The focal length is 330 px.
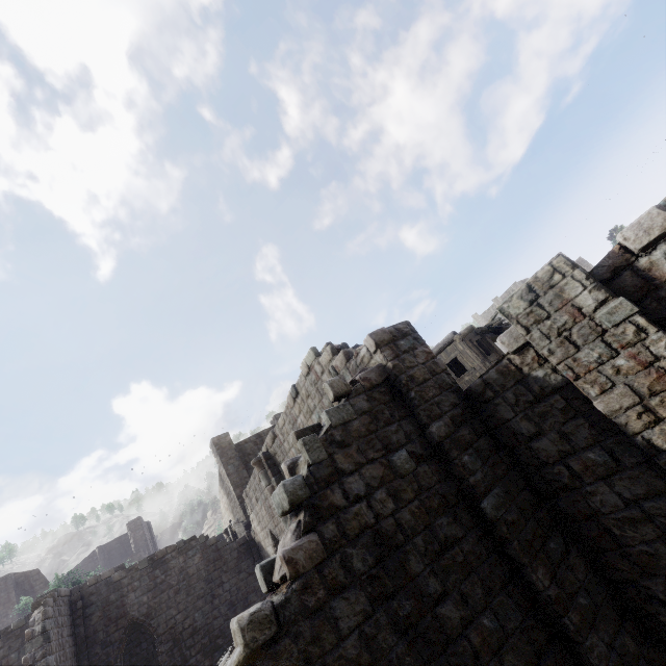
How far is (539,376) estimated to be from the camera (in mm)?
5945

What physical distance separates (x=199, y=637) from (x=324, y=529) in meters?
19.8

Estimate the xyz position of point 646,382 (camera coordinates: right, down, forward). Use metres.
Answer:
(4.41, 0.69, 4.68)

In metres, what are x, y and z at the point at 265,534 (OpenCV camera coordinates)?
(-3.63, 10.88, 18.00)

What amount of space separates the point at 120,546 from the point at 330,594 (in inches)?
2032

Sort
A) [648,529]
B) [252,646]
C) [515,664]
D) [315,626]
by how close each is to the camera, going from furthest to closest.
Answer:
[648,529], [515,664], [315,626], [252,646]

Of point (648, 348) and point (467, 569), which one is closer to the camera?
point (648, 348)

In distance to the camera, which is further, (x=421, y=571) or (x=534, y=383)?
(x=534, y=383)

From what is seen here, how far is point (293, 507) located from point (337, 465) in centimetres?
92

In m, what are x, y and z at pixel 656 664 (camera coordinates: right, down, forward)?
(4.73, 4.85, 4.88)

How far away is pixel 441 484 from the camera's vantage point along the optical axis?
5863 mm

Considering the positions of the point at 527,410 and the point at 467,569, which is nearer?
the point at 467,569

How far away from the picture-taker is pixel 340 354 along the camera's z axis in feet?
28.4

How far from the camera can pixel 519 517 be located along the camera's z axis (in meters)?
5.63

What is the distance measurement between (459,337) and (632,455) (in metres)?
11.8

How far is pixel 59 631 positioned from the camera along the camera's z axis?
1434 centimetres

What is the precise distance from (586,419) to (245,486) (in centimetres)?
2201

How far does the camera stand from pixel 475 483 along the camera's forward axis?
5.76 meters

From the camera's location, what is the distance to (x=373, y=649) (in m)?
4.17

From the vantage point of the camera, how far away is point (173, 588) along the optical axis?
728 inches

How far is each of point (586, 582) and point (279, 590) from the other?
191 inches

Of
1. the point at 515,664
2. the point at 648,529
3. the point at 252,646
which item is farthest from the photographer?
the point at 648,529

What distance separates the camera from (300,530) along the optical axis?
189 inches
